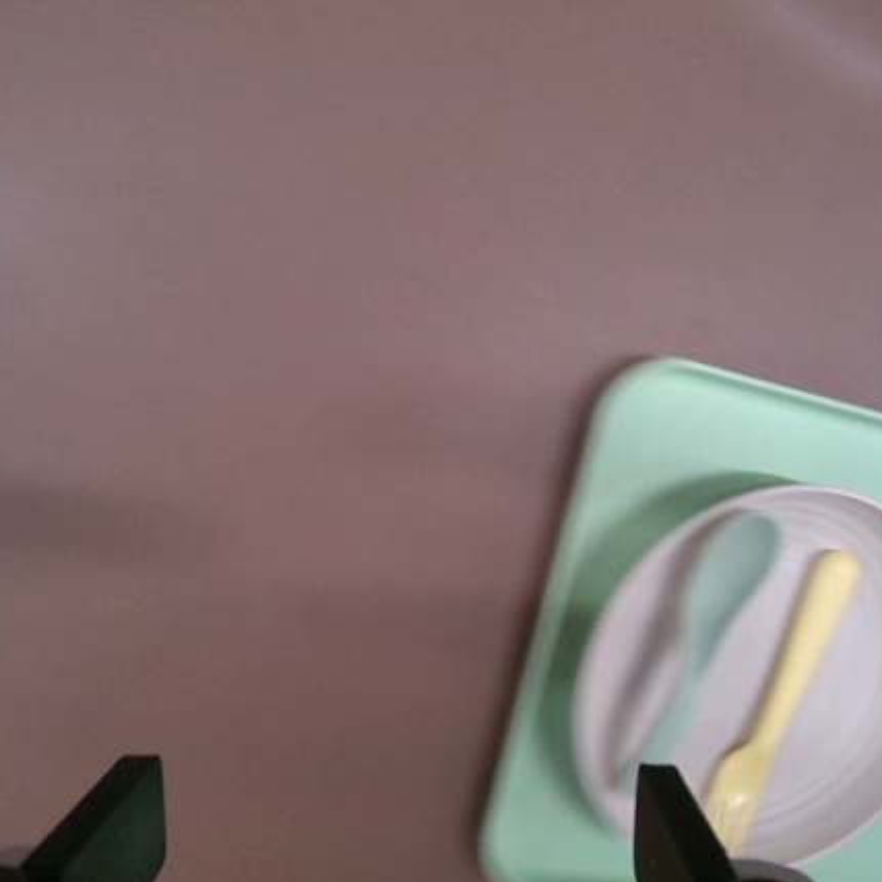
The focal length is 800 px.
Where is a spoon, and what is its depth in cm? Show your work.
Location: (736, 556)
Endpoints: (617, 786), (759, 512)
Apparent size = √((759 - 617)² + (786 - 512)²) = 309 px
Physical size ≈ 14.4 cm
Distance from the camera = focal length · physical size / apparent size = 800 · 14.4 / 309 = 37.3 cm
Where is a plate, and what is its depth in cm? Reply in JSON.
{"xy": [864, 728], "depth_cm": 41.0}
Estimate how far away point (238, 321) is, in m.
0.31
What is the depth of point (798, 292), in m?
0.36
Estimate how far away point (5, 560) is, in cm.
31.1
